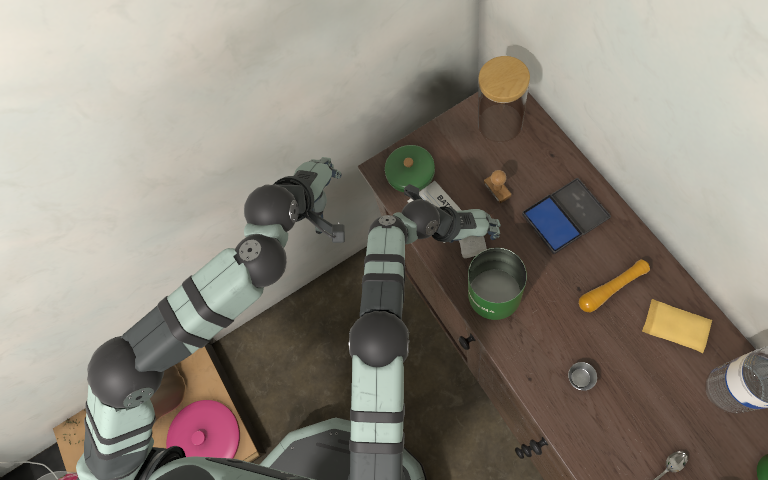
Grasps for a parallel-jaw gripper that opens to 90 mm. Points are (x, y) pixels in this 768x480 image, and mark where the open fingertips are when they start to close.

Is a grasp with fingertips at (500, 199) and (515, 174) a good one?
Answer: No

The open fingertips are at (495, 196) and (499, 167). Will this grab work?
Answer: Yes

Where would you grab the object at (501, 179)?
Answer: [[486, 181], [510, 182]]

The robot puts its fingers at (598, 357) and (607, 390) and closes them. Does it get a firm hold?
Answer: No

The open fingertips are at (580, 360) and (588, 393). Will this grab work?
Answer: Yes

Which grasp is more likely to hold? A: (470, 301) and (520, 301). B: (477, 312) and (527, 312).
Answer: A

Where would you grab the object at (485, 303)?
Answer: [[470, 300], [519, 304]]

